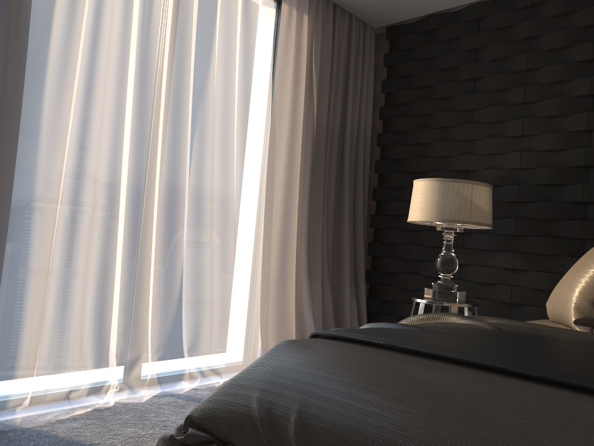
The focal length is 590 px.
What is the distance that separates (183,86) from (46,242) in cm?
104

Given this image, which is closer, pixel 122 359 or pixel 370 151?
pixel 122 359

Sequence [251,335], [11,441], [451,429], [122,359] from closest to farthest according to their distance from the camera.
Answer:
[451,429] < [11,441] < [122,359] < [251,335]

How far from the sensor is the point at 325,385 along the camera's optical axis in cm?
141

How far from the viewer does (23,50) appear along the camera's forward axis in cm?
257

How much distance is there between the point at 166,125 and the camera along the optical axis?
3.20m

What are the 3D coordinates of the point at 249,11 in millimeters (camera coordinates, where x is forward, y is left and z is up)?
(3525, 269, 1240)

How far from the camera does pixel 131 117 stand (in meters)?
3.06

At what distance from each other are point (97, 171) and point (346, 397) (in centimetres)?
195

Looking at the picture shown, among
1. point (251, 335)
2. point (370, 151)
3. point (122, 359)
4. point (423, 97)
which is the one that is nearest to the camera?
point (122, 359)

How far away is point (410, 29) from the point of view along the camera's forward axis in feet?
13.7

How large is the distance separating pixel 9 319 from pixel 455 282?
2392 millimetres

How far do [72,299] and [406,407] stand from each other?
2.01m

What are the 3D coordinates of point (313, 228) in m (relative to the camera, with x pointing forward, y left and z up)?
(3.92, -0.11, -0.03)

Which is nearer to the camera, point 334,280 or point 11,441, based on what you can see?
point 11,441

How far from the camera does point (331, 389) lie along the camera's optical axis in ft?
4.55

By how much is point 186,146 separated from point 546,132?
2012mm

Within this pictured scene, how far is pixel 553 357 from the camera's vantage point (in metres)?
1.33

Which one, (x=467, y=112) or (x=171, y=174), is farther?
(x=467, y=112)

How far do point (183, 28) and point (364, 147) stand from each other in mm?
1647

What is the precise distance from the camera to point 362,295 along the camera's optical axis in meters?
4.17

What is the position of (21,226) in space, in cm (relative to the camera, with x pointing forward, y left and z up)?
(265, 114, -1)

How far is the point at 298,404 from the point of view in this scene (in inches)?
55.6
